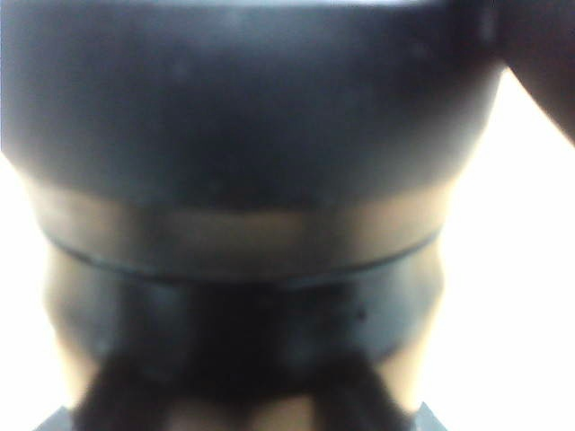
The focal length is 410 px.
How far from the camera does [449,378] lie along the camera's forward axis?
41.6 cm

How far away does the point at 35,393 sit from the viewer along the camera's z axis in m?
0.317

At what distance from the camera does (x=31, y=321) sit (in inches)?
14.53

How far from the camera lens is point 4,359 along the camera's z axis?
334mm

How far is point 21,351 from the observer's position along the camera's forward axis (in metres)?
0.344

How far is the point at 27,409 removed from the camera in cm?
30.7
